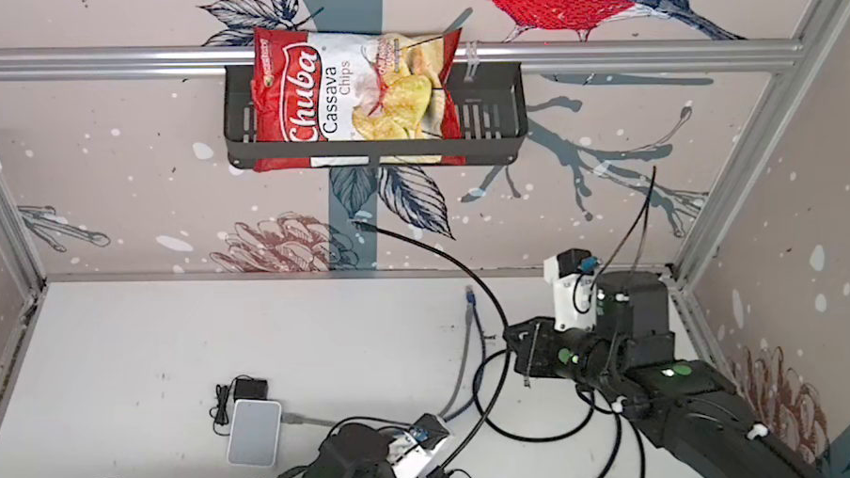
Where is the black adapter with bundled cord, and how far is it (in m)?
(243, 388), 1.051 m
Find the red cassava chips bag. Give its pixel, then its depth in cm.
(308, 85), 90.7 cm
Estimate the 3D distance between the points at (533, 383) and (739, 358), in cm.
35.8
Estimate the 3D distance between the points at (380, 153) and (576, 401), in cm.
40.9
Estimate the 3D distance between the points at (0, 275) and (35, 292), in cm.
9.0
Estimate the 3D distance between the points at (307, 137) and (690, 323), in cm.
77.2
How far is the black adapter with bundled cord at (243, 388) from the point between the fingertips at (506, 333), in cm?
40.9
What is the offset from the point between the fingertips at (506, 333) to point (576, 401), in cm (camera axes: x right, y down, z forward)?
5.4, 7.6, -9.8
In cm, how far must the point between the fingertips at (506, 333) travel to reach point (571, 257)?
14.0
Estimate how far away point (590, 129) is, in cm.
109.3
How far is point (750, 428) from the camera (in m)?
0.556
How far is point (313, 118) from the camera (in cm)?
91.1
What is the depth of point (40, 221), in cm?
120.4
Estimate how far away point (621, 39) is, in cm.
97.2
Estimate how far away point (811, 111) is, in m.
1.000
